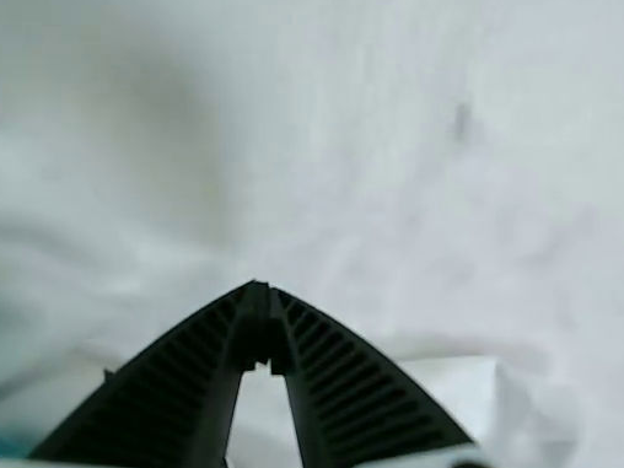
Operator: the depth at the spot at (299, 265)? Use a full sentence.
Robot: The spot at (299, 265) appears at a camera distance of 0.137m.
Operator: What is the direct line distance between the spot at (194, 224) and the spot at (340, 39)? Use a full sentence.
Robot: Going straight from the spot at (194, 224) to the spot at (340, 39) covers 0.053m.
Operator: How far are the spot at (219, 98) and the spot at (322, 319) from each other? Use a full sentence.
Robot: The spot at (322, 319) lies at a distance from the spot at (219, 98) of about 0.051m.
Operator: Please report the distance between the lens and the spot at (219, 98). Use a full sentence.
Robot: The spot at (219, 98) lies at roughly 0.116m from the camera.
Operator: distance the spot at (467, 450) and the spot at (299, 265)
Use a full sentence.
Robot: The spot at (467, 450) and the spot at (299, 265) sit about 0.065m from each other.
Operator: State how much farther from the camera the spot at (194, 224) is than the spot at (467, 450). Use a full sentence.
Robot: The distance from the camera to the spot at (194, 224) minus the distance to the spot at (467, 450) comes out to 0.047m.
